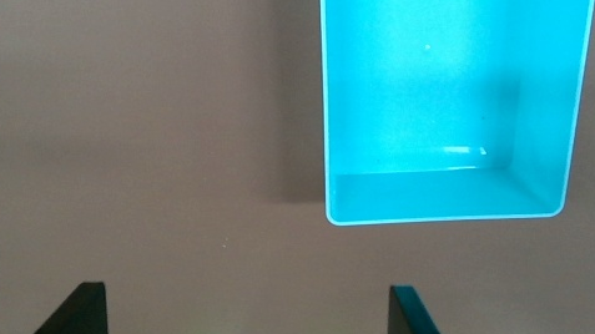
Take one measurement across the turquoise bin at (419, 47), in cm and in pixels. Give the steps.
Real size ≈ 25.5 cm
Endpoints: (323, 50), (586, 43)
Size in pixels = √((586 − 323)² + (50 − 43)²) = 263 px
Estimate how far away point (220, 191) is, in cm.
60.0
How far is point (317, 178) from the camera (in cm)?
59.3
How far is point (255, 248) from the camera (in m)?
0.624
